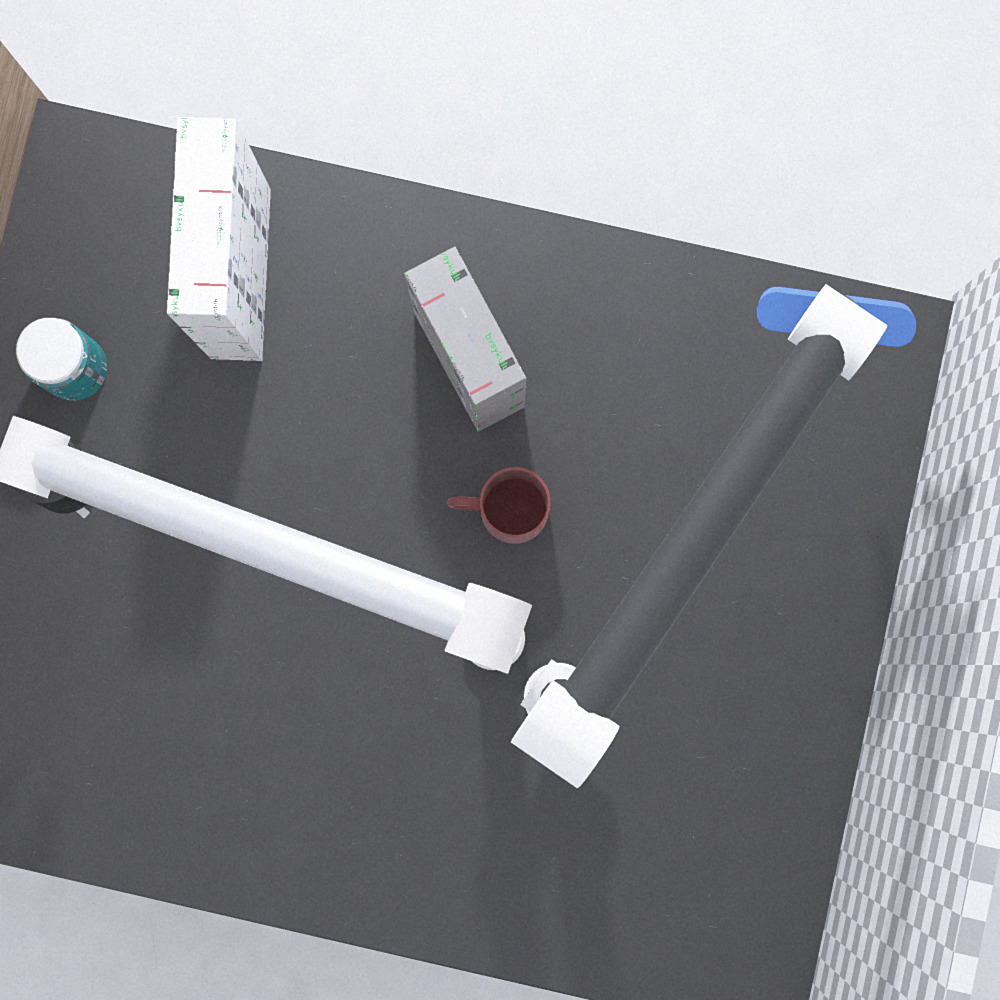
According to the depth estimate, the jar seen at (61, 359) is 2.0 m from the camera.
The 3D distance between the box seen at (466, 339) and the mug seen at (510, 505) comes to 0.3 m.
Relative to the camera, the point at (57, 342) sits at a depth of 2.0 m.
